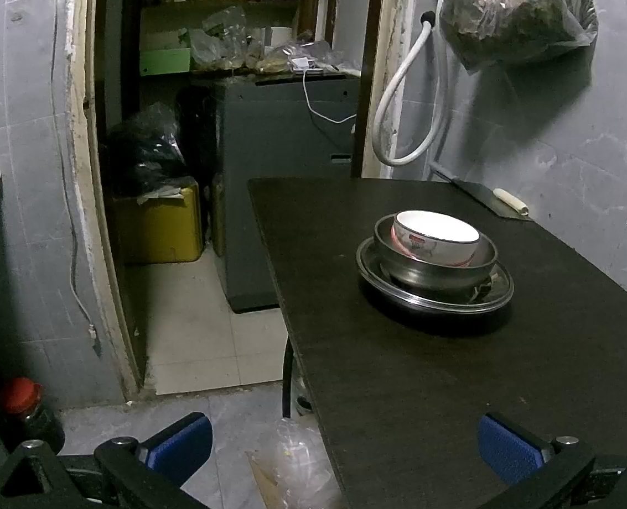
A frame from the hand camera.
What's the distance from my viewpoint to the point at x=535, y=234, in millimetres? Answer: 625mm
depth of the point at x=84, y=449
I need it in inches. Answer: 39.4in
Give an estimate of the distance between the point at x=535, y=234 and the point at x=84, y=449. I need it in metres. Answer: 1.282m
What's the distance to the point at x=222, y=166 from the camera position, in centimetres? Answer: 137.0cm
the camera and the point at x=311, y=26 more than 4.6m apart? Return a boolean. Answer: false
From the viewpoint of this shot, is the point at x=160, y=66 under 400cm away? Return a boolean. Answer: true
